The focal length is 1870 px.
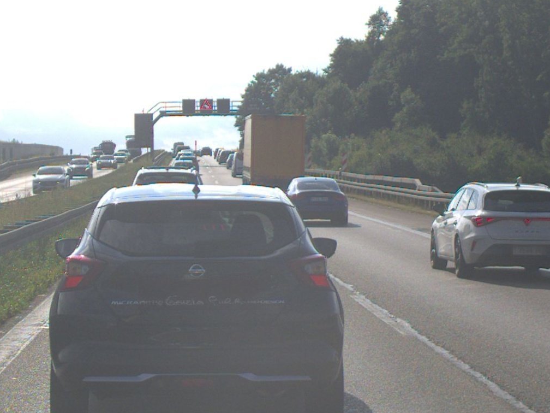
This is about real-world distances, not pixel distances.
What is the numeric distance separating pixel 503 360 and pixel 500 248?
11.8 meters

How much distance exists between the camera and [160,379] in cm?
1042

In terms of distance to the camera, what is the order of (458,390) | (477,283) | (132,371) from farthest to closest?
1. (477,283)
2. (458,390)
3. (132,371)

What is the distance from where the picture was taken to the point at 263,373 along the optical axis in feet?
34.2

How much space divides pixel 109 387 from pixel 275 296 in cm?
106

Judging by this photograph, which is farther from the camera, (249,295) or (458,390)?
(458,390)

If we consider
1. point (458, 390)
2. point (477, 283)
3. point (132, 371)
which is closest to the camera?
point (132, 371)

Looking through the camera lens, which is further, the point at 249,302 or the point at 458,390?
the point at 458,390

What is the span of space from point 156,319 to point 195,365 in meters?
0.36

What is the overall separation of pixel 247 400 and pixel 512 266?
17.0 metres

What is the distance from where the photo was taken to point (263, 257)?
34.4 feet

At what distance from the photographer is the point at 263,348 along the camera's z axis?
34.3 ft

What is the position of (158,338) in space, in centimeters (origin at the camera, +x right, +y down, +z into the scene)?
(-66, 74, 1051)

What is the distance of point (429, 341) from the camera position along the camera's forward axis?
17.4 meters

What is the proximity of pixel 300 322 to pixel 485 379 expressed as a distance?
13.9 feet

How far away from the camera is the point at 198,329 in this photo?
1046cm

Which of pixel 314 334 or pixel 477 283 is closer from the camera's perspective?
pixel 314 334

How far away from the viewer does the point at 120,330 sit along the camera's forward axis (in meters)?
10.5

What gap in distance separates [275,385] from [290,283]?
596mm

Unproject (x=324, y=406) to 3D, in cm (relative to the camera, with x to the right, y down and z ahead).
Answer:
(33, 130, 1229)

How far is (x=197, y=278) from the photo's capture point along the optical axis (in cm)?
1051

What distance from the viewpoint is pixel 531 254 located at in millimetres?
27150

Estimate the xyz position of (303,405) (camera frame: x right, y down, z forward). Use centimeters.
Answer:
(17, 115, 1093)
